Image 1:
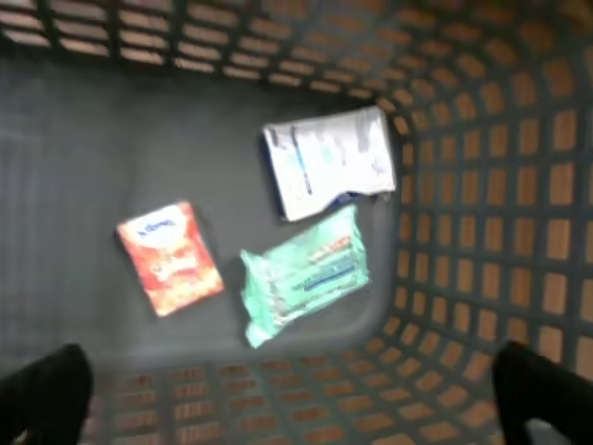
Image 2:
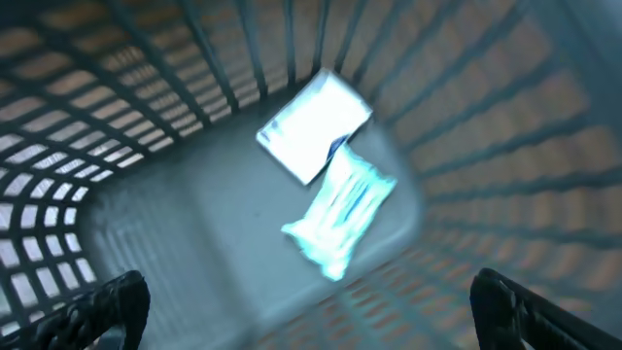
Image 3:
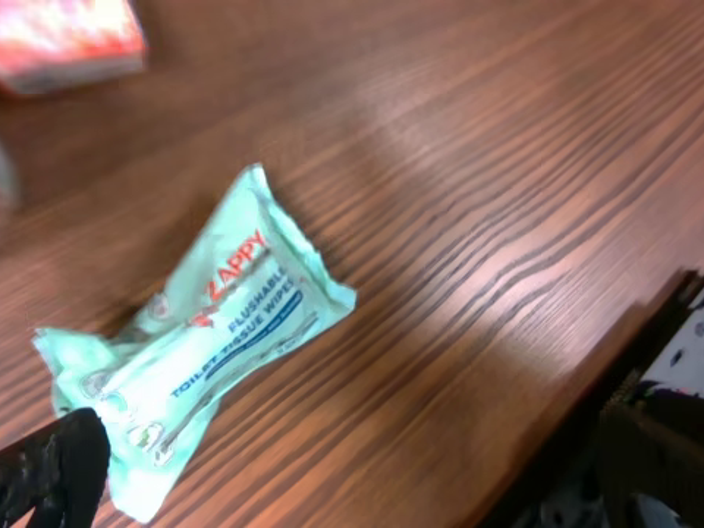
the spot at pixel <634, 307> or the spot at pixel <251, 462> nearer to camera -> the spot at pixel <251, 462>
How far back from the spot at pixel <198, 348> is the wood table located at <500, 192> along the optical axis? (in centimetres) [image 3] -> 11.9cm
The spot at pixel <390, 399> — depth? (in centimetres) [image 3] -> 25.5cm
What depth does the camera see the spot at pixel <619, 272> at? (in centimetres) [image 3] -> 33.8cm
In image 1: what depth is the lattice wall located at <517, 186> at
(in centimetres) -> 27.7cm
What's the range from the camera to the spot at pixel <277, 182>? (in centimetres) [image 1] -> 32.7cm
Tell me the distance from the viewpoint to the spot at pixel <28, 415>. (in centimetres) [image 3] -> 18.4cm
